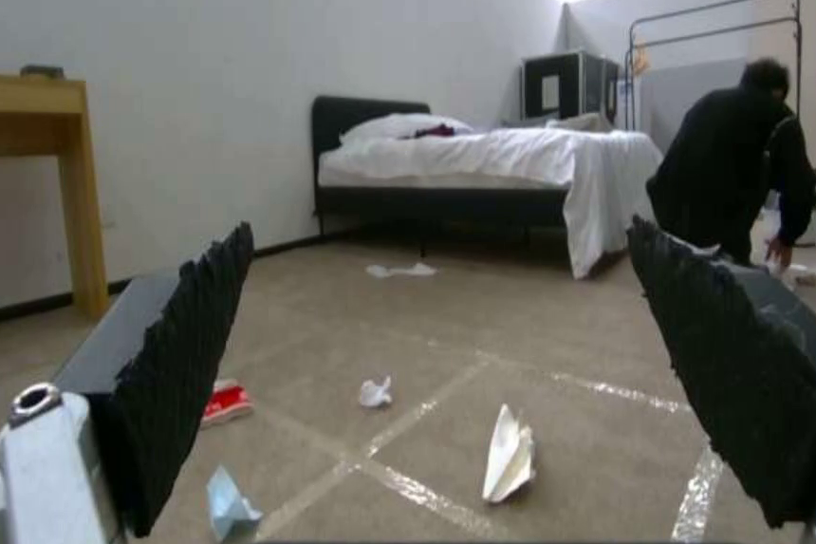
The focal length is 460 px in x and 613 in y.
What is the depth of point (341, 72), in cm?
364.1
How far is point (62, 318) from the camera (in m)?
2.107
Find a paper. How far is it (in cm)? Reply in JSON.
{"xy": [509, 466], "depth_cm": 91.4}
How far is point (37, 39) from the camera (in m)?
2.174
